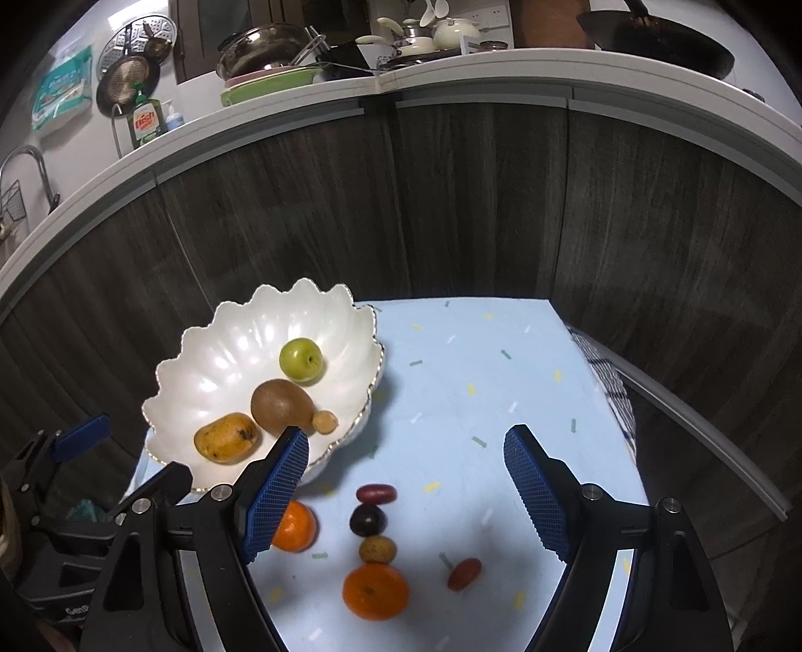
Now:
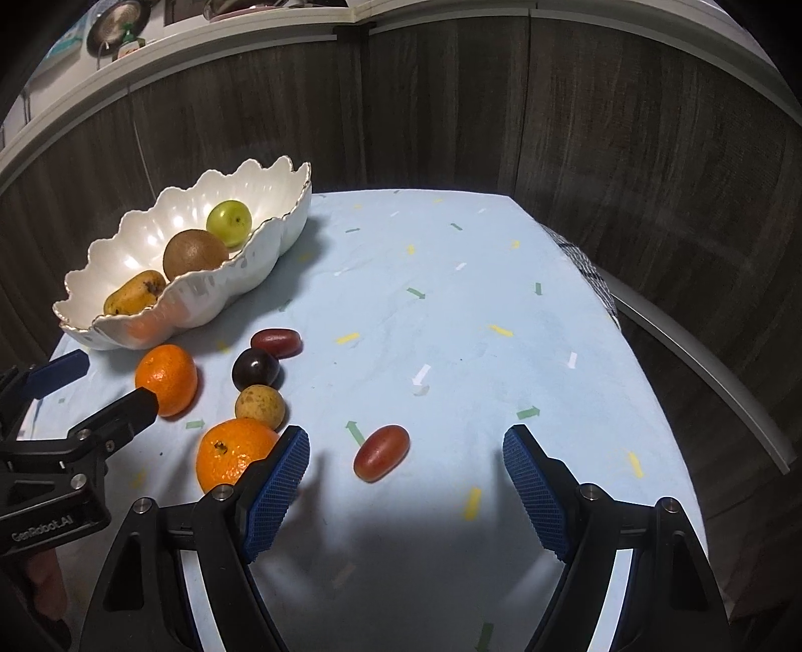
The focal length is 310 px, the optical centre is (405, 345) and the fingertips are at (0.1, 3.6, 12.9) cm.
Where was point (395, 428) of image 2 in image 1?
[473, 559]
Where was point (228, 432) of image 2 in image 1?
[367, 576]
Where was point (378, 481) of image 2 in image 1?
[462, 590]
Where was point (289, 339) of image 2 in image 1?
[388, 493]
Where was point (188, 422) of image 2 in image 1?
[313, 554]
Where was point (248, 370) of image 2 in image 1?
[364, 524]
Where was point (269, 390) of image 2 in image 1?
[385, 541]
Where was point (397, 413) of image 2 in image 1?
[472, 545]
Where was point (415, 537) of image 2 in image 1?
[485, 620]
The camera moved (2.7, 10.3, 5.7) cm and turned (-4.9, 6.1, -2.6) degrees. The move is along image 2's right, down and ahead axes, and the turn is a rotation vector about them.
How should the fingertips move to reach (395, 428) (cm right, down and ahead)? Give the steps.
Same point in image 1: (473, 559)
Lens distortion: too large to triangulate
Depth ≈ 13.8 cm
Right of the camera = (x - centre x) * depth / focal length = (395 - 405) * 13.8 / 310 = -0.4 cm
Down from the camera = (y - centre y) * depth / focal length = (428 - 345) * 13.8 / 310 = 3.7 cm
From the fingertips = (right, down, depth) - fingertips = (-0.4, 3.7, 13.8) - (0.1, 3.6, 12.9) = (-0.5, 0.1, 0.9) cm
Is that point where the fingertips would close? maybe
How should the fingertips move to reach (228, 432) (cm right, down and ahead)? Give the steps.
Same point in image 1: (367, 576)
Lens distortion: too large to triangulate
Depth ≈ 11.3 cm
Right of the camera ≈ -7.5 cm
Down from the camera ≈ 3.7 cm
From the fingertips = (right, down, depth) - fingertips = (-7.5, 3.7, 11.3) - (0.1, 3.6, 12.9) = (-7.6, 0.1, -1.6) cm
Is that point where the fingertips would close? no
